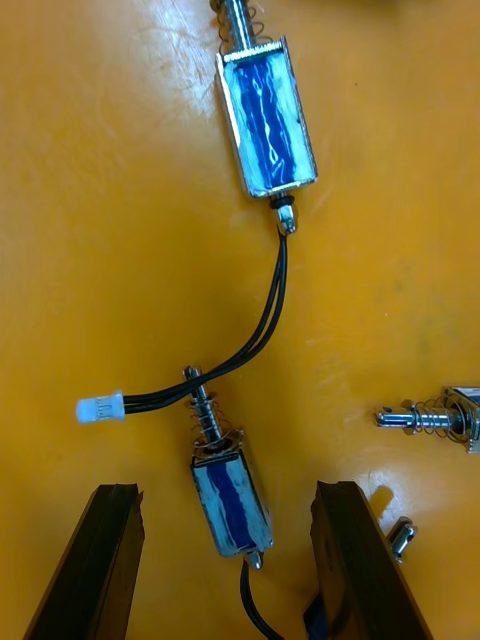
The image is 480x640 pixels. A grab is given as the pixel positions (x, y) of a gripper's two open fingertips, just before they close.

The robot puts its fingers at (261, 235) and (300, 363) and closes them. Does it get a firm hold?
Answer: No

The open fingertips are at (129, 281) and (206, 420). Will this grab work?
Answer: Yes

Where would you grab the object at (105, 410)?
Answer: [[192, 294], [262, 387]]

